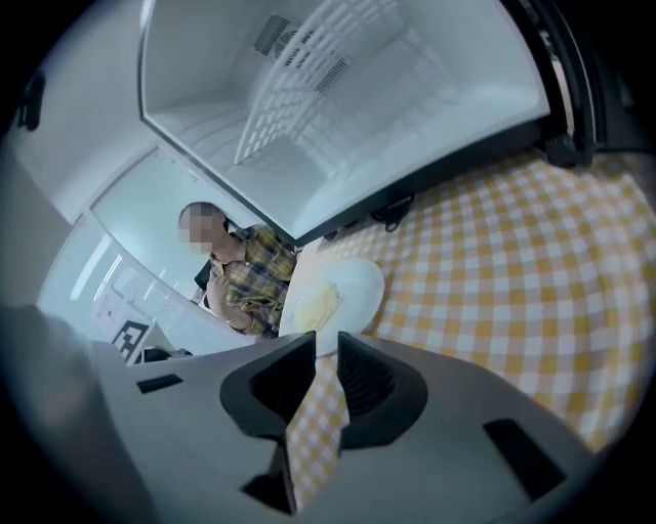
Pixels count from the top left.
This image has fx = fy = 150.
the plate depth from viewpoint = 18.2 cm
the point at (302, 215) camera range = 29.4 cm
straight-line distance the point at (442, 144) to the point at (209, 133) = 36.3 cm
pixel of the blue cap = blue cap not visible
